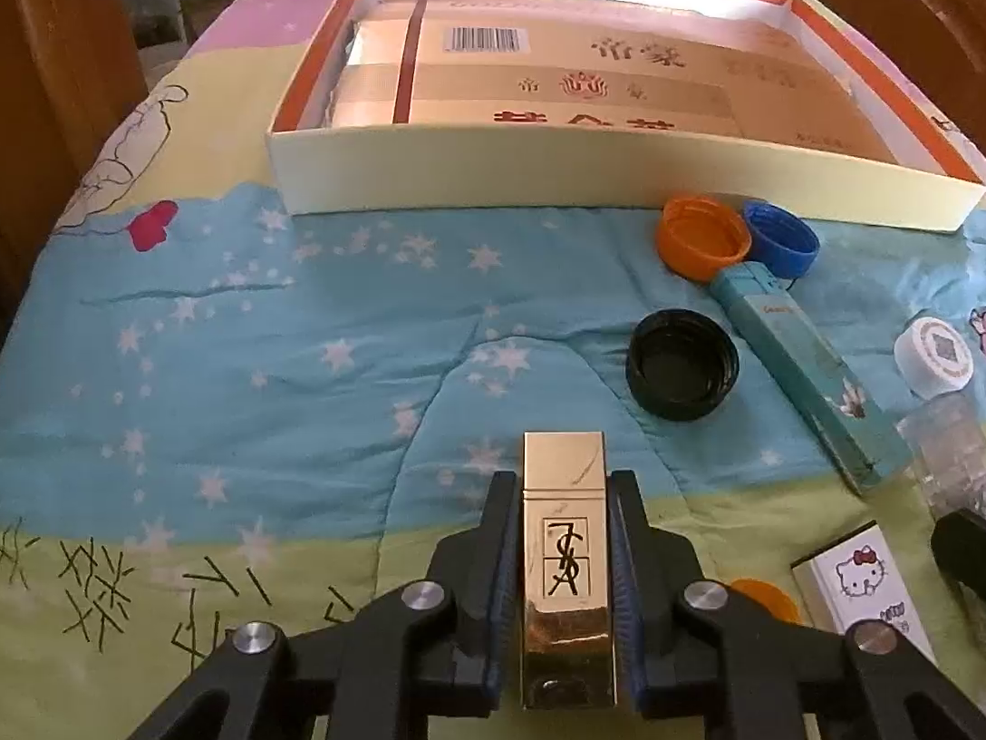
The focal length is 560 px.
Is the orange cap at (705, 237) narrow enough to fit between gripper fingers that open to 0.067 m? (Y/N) Y.
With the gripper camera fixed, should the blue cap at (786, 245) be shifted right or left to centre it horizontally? left
